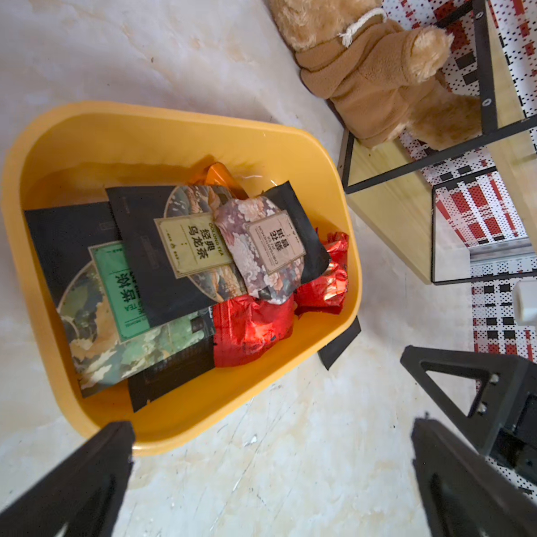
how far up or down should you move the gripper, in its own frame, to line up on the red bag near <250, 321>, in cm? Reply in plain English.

Shift 4.0 centimetres down.

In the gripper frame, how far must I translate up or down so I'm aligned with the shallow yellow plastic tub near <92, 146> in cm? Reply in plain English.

The shallow yellow plastic tub is 6.7 centimetres up.

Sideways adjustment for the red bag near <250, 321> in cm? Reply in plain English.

Maybe 1.4 centimetres to the left.

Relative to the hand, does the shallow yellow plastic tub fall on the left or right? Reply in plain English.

Hmm, left.

